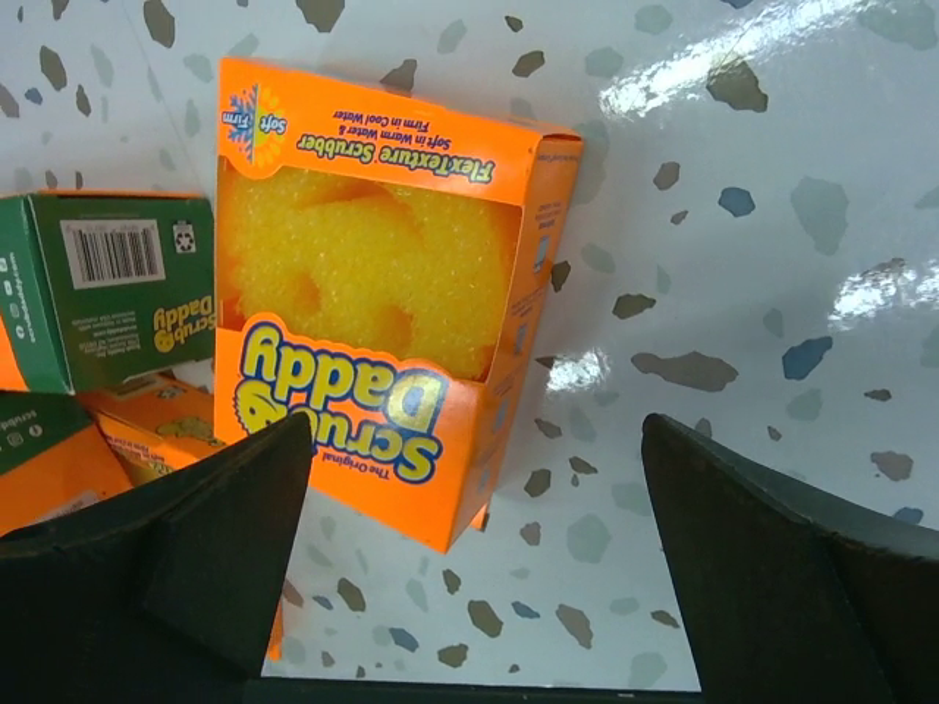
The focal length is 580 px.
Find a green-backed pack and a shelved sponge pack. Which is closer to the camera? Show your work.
Green-backed pack: at (106, 272), depth ≈ 20.0 cm
Shelved sponge pack: at (389, 231), depth ≈ 16.2 cm
Compare the depths: 16.2 < 20.0
Answer: shelved sponge pack
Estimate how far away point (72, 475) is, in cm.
22.3
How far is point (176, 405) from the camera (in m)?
0.257
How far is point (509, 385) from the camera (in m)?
0.187
